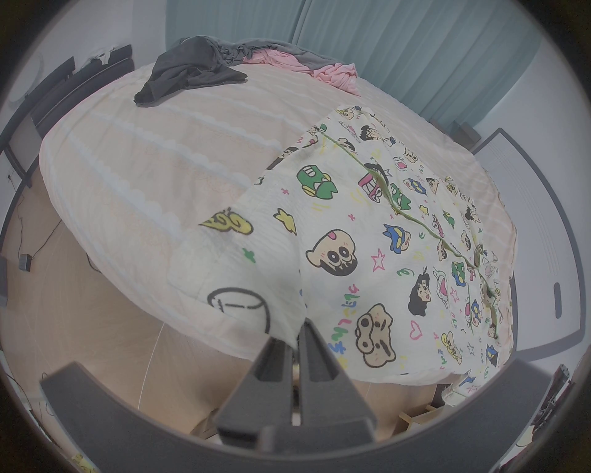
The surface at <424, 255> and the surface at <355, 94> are 23.7in apart.
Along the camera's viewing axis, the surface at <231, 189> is 5.8in out.
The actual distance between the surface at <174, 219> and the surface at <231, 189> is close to 2.4in.
